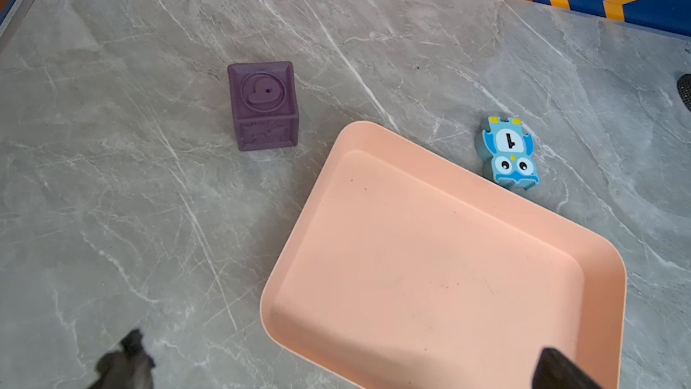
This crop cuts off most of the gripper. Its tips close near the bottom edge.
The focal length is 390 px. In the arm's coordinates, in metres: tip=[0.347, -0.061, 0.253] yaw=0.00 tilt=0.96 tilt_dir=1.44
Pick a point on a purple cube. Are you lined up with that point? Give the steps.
Purple cube: pixel (262, 84)
Where the gripper would land, going straight down: (295, 367)
Offset right in the image ≈ -0.041 m
Offset up in the image ≈ 0.201 m
Image right, in the arm's axes = (cos(yaw), sin(yaw)) = (cos(0.00), sin(0.00)) = (1.000, 0.000)
Image up, in the arm's axes = (-sin(yaw), cos(yaw)) = (0.000, 1.000)
Move = offset right · image right + offset up · image up = -0.041 · (1.000, 0.000) + 0.201 · (0.000, 1.000) = (-0.041, 0.201) m
Target = tip + move = (0.347, -0.061) + (-0.041, 0.201) = (0.306, 0.140) m
Distance to move = √((-0.041)² + 0.201²) = 0.205 m
Lined up (within 0.02 m)? 0.205 ≥ 0.02, so no
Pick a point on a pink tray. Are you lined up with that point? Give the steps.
Pink tray: pixel (426, 283)
Where the gripper would land, going straight down: (295, 367)
Offset right in the image ≈ 0.110 m
Offset up in the image ≈ 0.059 m
Image right, in the arm's axes = (cos(yaw), sin(yaw)) = (cos(0.00), sin(0.00)) = (1.000, 0.000)
Image up, in the arm's axes = (-sin(yaw), cos(yaw)) = (0.000, 1.000)
Move = offset right · image right + offset up · image up = 0.110 · (1.000, 0.000) + 0.059 · (0.000, 1.000) = (0.110, 0.059) m
Target = tip + move = (0.347, -0.061) + (0.110, 0.059) = (0.457, -0.002) m
Distance to move = √(0.110² + 0.059²) = 0.125 m
Lined up (within 0.02 m)? 0.125 ≥ 0.02, so no
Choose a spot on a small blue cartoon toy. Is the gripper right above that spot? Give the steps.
Small blue cartoon toy: pixel (504, 143)
Where the gripper would land, going straight down: (295, 367)
Offset right in the image ≈ 0.196 m
Offset up in the image ≈ 0.184 m
Image right, in the arm's axes = (cos(yaw), sin(yaw)) = (cos(0.00), sin(0.00)) = (1.000, 0.000)
Image up, in the arm's axes = (-sin(yaw), cos(yaw)) = (0.000, 1.000)
Move = offset right · image right + offset up · image up = 0.196 · (1.000, 0.000) + 0.184 · (0.000, 1.000) = (0.196, 0.184) m
Target = tip + move = (0.347, -0.061) + (0.196, 0.184) = (0.543, 0.123) m
Distance to move = √(0.196² + 0.184²) = 0.269 m
Lined up (within 0.02 m)? 0.269 ≥ 0.02, so no
